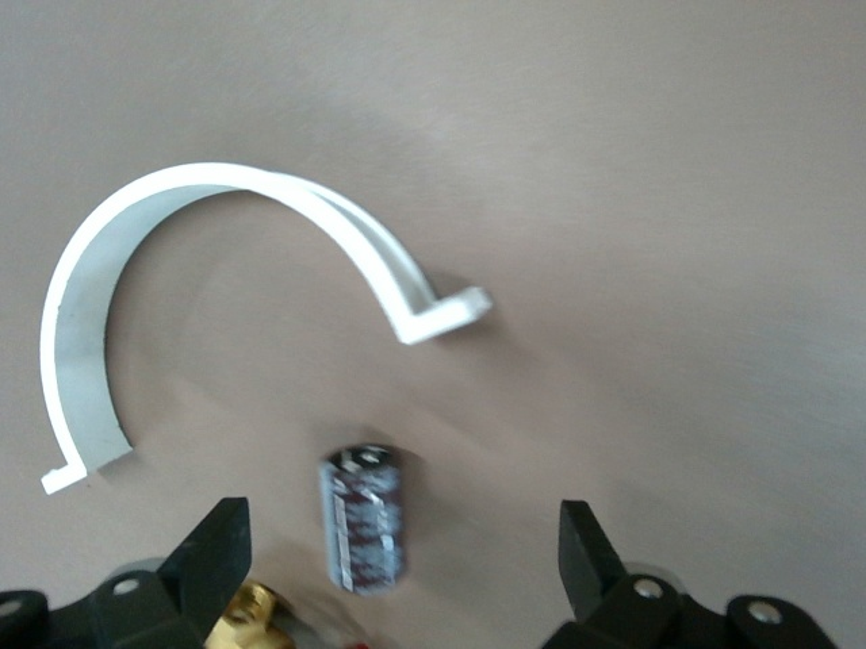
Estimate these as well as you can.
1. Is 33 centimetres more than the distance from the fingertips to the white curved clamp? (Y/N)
Y
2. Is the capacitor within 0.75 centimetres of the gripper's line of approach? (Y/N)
N
